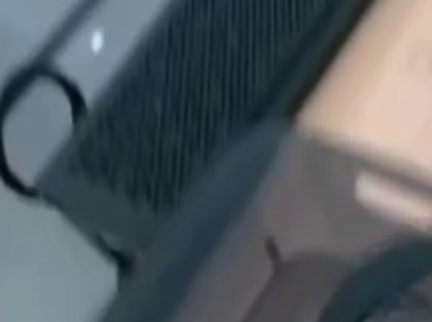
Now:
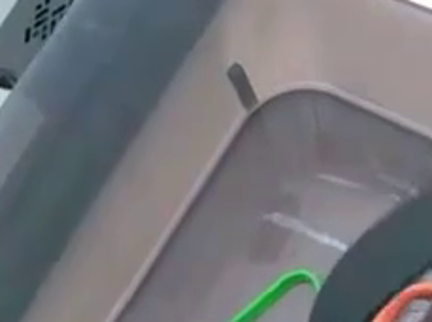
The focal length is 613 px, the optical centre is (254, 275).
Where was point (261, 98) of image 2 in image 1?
[285, 257]
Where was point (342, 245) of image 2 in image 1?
out of view
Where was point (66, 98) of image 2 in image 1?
[177, 273]
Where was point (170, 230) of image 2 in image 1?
out of view
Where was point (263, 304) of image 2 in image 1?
out of view
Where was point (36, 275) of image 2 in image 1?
out of view
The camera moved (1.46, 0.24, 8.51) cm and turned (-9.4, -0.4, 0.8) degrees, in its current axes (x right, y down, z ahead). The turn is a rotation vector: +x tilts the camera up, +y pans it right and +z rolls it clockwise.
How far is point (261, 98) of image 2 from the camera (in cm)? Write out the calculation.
In image 1: (285, 257)
Lens distortion: small
Corrected for the turn = (285, 257) rotated by (9.4, 0.4, -0.8) degrees = (289, 154)
Disparity in y = 154 - 98 = 56 px
Pixels from centre = 154 - 275 = -121 px
Depth = (focal length * move down - pixels from centre * move ahead) / disparity = (613 * 0.24 - (-121) * 8.51) / 56 = (147.12 - (-1029.71)) / 56 = 1176.83 / 56 = 21.0 cm
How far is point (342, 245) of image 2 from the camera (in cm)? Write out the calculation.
In image 1: out of view, so can't triangulate
Depth by eye ≈ 18.6 cm
